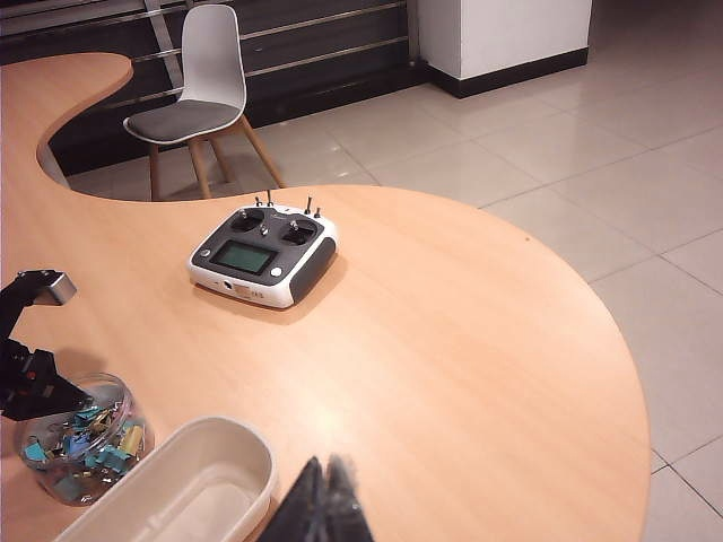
Query: Is the jar positioned less than 600 mm from the arm's fingertips?
a: No
b: Yes
Result: b: Yes
